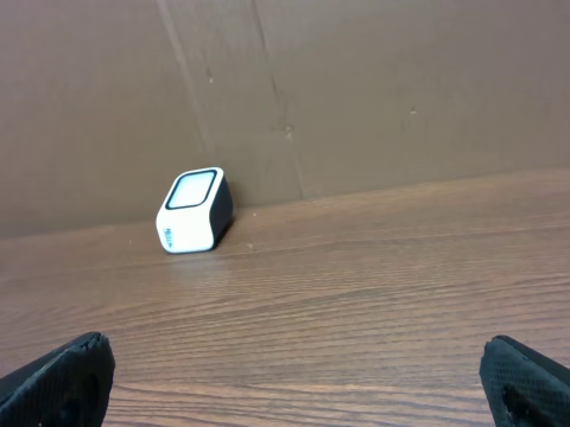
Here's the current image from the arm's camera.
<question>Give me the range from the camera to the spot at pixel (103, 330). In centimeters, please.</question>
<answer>45.8</answer>
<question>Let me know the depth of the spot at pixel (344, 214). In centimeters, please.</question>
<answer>57.3</answer>
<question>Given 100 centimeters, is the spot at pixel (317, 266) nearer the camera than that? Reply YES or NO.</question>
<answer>YES</answer>
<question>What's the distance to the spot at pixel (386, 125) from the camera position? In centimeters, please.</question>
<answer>58.0</answer>
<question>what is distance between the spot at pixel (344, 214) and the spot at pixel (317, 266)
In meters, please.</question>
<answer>0.134</answer>
